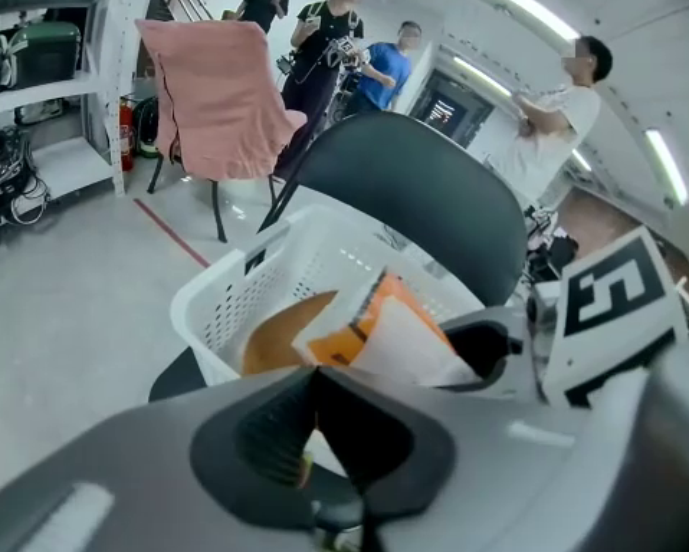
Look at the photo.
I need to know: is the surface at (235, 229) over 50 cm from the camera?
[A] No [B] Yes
B

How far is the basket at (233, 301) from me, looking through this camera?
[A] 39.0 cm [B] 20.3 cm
B

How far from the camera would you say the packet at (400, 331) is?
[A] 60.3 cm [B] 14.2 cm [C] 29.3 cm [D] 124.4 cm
B

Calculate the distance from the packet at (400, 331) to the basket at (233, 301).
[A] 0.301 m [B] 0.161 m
B

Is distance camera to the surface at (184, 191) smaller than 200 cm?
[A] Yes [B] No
A

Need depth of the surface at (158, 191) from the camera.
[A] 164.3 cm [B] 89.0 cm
B

